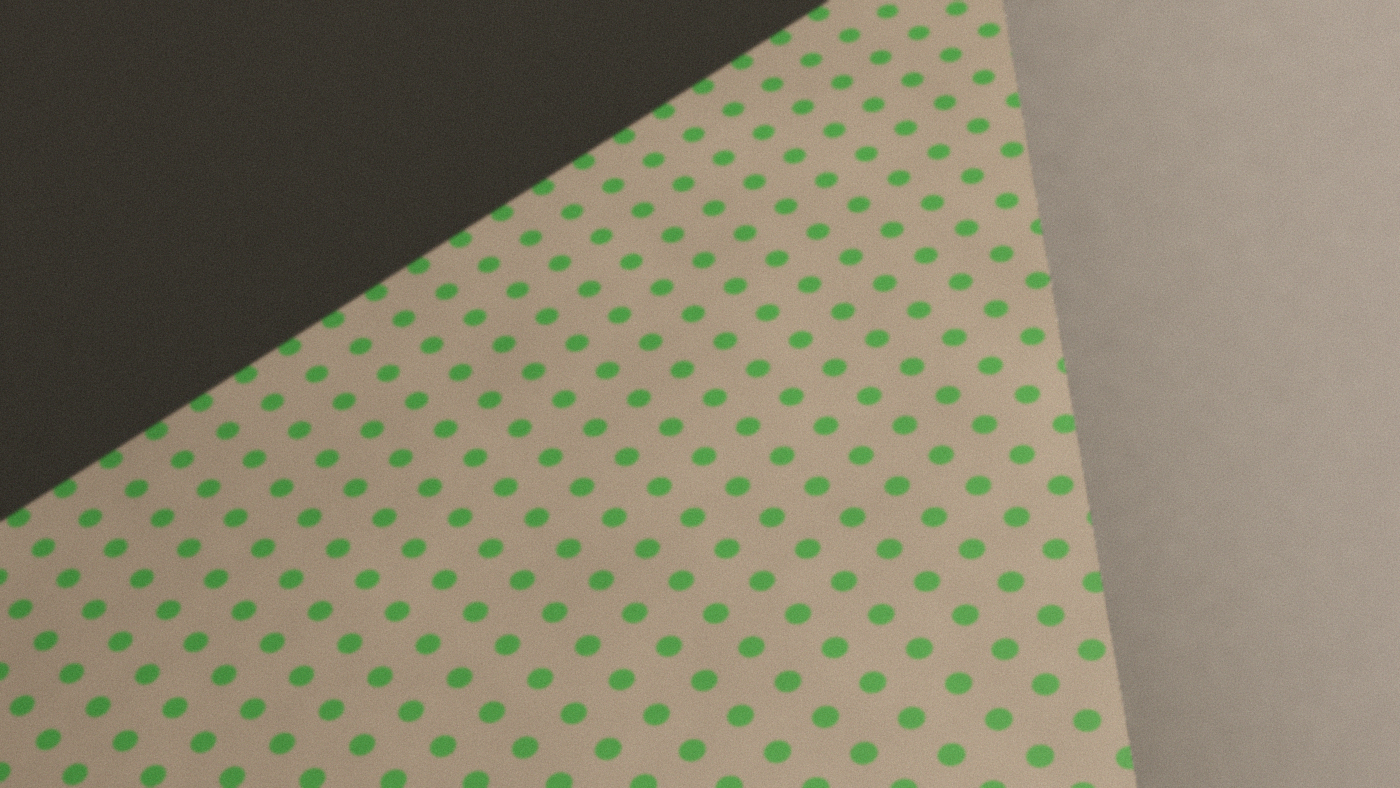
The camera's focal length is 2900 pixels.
[request] Which one is more in the foreground, the surface at (1084, 514) or the surface at (1146, 25)?
[A] the surface at (1084, 514) [B] the surface at (1146, 25)
[reply] [B] the surface at (1146, 25)
[request] Estimate depth: the surface at (1259, 485).
[A] 13.9 centimetres [B] 7.2 centimetres [C] 51.4 centimetres [D] 26.7 centimetres
[reply] [D] 26.7 centimetres
[request] how far is it the surface at (1084, 514) to the surface at (1259, 485)
[A] 47.3 centimetres [B] 66.4 centimetres
[reply] [B] 66.4 centimetres
[request] Now find how far the surface at (1146, 25) is from the surface at (1060, 142).
[reply] 2.2 centimetres
